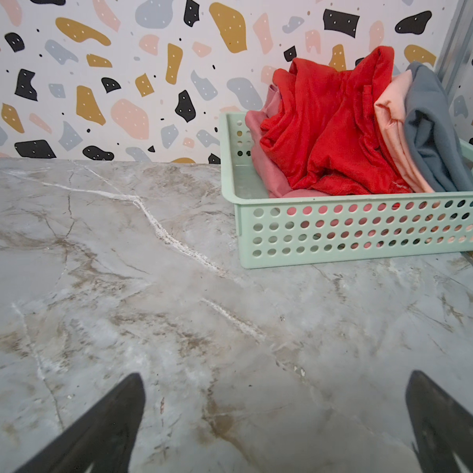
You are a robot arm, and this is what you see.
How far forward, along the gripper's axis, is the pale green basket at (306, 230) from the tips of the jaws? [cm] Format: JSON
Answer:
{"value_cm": 16.4}
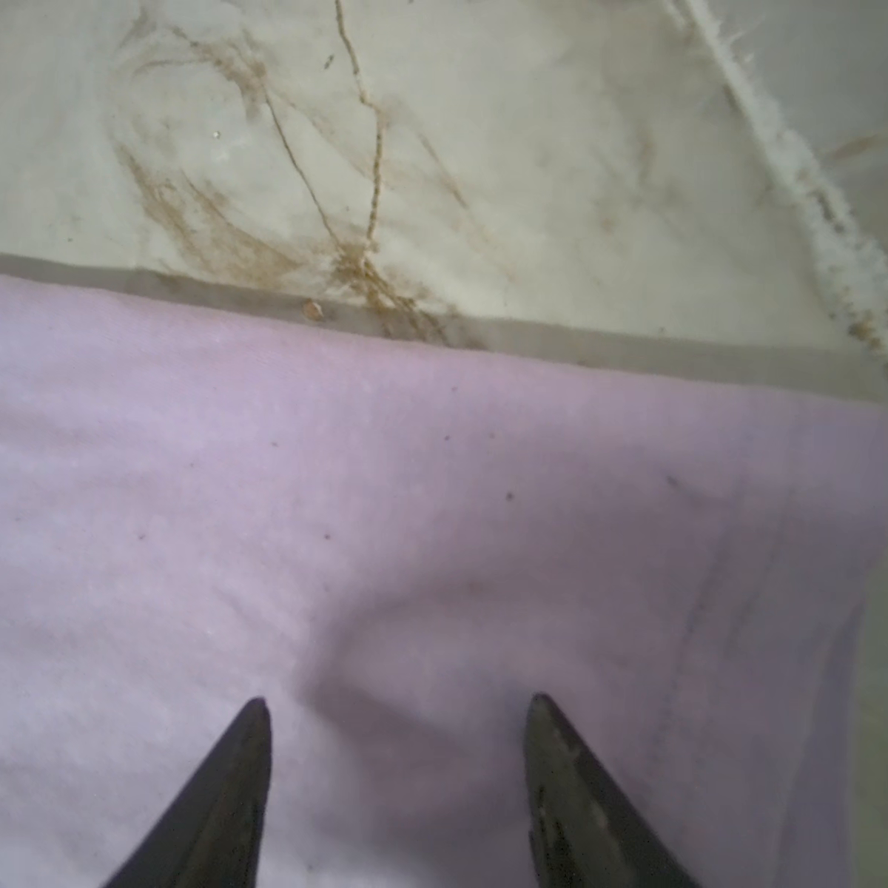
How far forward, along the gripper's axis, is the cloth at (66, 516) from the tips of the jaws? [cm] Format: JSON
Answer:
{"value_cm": 4.1}
